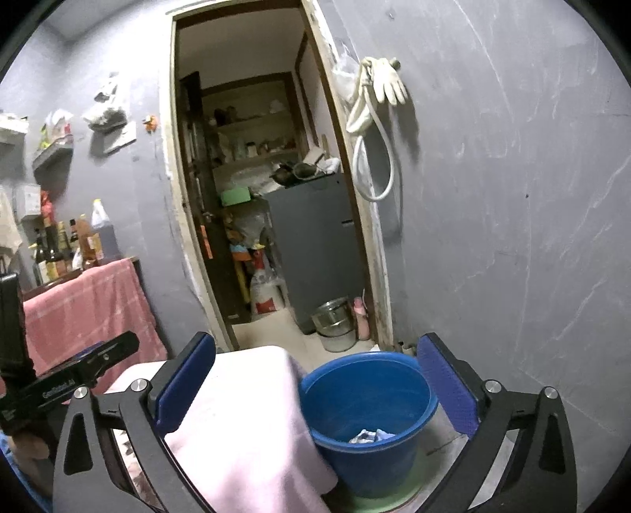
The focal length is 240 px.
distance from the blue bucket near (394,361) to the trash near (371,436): 24.0 cm.
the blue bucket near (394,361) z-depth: 46.7 cm.
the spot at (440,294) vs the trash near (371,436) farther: The spot at (440,294).
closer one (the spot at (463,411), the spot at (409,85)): The spot at (463,411).
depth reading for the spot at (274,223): 121.9 cm.
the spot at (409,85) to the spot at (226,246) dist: 145.6 cm.
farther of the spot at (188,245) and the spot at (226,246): The spot at (226,246).
